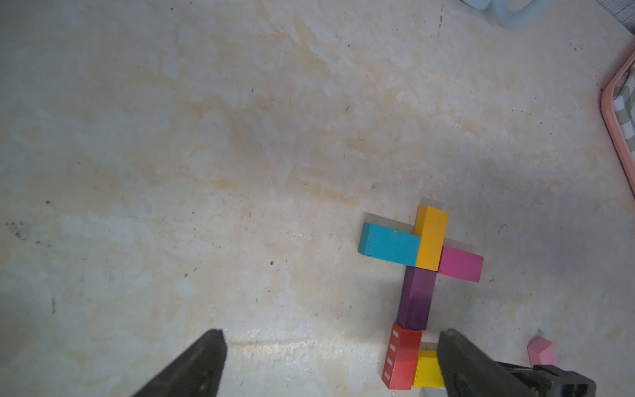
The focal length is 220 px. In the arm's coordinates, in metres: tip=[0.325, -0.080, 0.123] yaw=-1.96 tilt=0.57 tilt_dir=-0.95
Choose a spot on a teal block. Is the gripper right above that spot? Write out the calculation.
Teal block: at (393, 245)
Spot straight below the gripper: (284, 268)
Gap right in the image: about 0.104 m
Gap up in the image: about 0.016 m
Image right, in the arm's axes = (cos(yaw), sin(yaw)) = (cos(-1.96), sin(-1.96)) = (-0.379, -0.925)
Image up, in the arm's axes = (-sin(yaw), cos(yaw)) = (0.925, -0.379)
Move = gap right * image right + gap up * image up = 0.104 * (-0.379, -0.925) + 0.016 * (0.925, -0.379) = (-0.025, -0.102) m
New position = tip + move = (0.325, -0.080) + (-0.025, -0.102) = (0.300, -0.182) m
Length of the move = sqrt((-0.025)^2 + (-0.102)^2) = 0.105 m
Lined up (within 0.02 m)? 0.105 >= 0.02, so no
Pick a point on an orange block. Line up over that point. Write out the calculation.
Orange block: at (431, 225)
Spot straight below the gripper: (284, 268)
Gap right in the image: about 0.148 m
Gap up in the image: about 0.034 m
Image right, in the arm's axes = (cos(yaw), sin(yaw)) = (cos(-1.96), sin(-1.96)) = (-0.379, -0.925)
Image up, in the arm's axes = (-sin(yaw), cos(yaw)) = (0.925, -0.379)
Move = gap right * image right + gap up * image up = 0.148 * (-0.379, -0.925) + 0.034 * (0.925, -0.379) = (-0.025, -0.150) m
New position = tip + move = (0.325, -0.080) + (-0.025, -0.150) = (0.300, -0.230) m
Length of the move = sqrt((-0.025)^2 + (-0.150)^2) = 0.152 m
Already lined up (within 0.02 m)? 0.152 >= 0.02, so no
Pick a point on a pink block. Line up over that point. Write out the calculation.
Pink block: at (459, 263)
Spot straight below the gripper: (284, 268)
Gap right in the image: about 0.187 m
Gap up in the image: about -0.007 m (as if seen from straight overhead; perspective puts the point's pixel above the landing spot)
Image right, in the arm's axes = (cos(yaw), sin(yaw)) = (cos(-1.96), sin(-1.96)) = (-0.379, -0.925)
Image up, in the arm's axes = (-sin(yaw), cos(yaw)) = (0.925, -0.379)
Move = gap right * image right + gap up * image up = 0.187 * (-0.379, -0.925) + (-0.007) * (0.925, -0.379) = (-0.077, -0.170) m
New position = tip + move = (0.325, -0.080) + (-0.077, -0.170) = (0.248, -0.250) m
Length of the move = sqrt((-0.077)^2 + (-0.170)^2) = 0.187 m
Already lined up (within 0.02 m)? 0.187 >= 0.02, so no
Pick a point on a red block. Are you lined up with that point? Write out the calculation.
Red block: at (402, 356)
Spot straight below the gripper: (284, 268)
Gap right in the image: about 0.115 m
Gap up in the image: about -0.088 m
Image right, in the arm's axes = (cos(yaw), sin(yaw)) = (cos(-1.96), sin(-1.96)) = (-0.379, -0.925)
Image up, in the arm's axes = (-sin(yaw), cos(yaw)) = (0.925, -0.379)
Move = gap right * image right + gap up * image up = 0.115 * (-0.379, -0.925) + (-0.088) * (0.925, -0.379) = (-0.125, -0.073) m
New position = tip + move = (0.325, -0.080) + (-0.125, -0.073) = (0.200, -0.153) m
Length of the move = sqrt((-0.125)^2 + (-0.073)^2) = 0.145 m
Lined up (within 0.02 m)? 0.145 >= 0.02, so no
